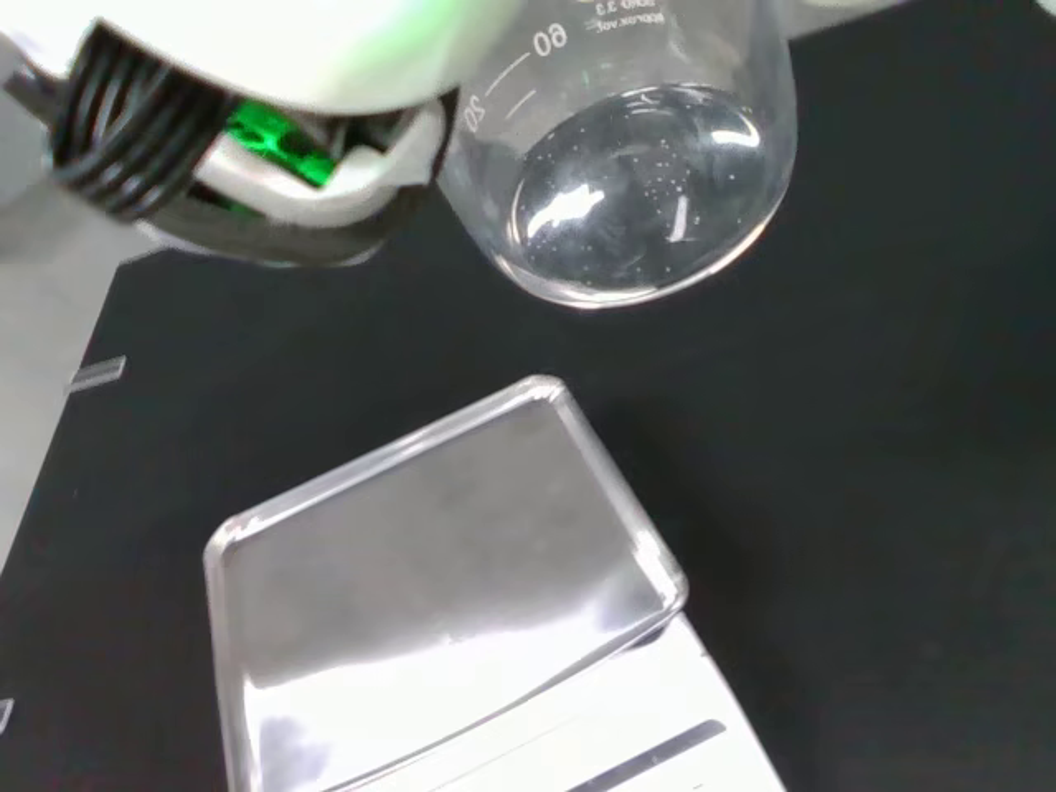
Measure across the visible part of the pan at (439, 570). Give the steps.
Physical span ≈ 18.7 cm
Opposite edges: (218, 690), (631, 491)
Span in pixels = sqrt((631 - 218)^2 + (690 - 491)^2) = 458 px
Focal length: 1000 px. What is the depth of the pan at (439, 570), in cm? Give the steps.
Distance from the camera = focal length * physical span / span in pixels = 1000 * 18.7 / 458 = 40.8 cm
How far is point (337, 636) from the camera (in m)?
0.416
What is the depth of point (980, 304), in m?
0.449
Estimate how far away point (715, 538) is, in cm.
40.6
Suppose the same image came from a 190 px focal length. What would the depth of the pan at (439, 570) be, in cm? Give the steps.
Distance from the camera = focal length * physical span / span in pixels = 190 * 18.7 / 458 = 7.8 cm
